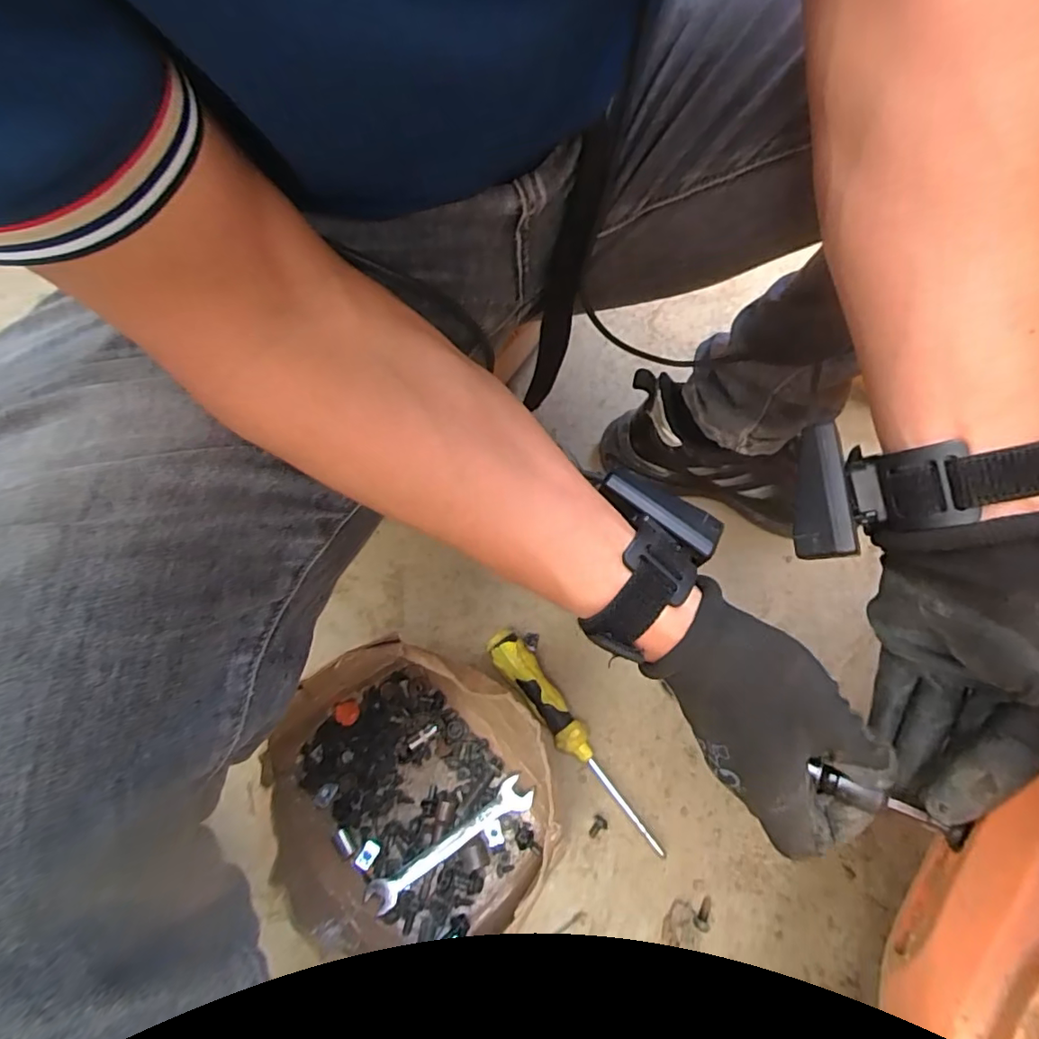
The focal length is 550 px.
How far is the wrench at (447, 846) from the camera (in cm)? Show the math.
Edge pixels: (376, 915), (534, 793)
True size parallel to the image plane ≈ 14.7 cm
Size in the image = sqrt((534 - 376)^2 + (915 - 793)^2) = 200 px
Depth = focal length * true size / size in the image = 550 * 14.7 / 200 = 40.4 cm
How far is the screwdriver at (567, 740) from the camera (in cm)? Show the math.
Edge pixels: (518, 633), (655, 854)
True size parallel to the image plane ≈ 21.0 cm
Size in the image = sqrt((655 - 518)^2 + (854 - 633)^2) = 260 px
Depth = focal length * true size / size in the image = 550 * 21.0 / 260 = 44.4 cm
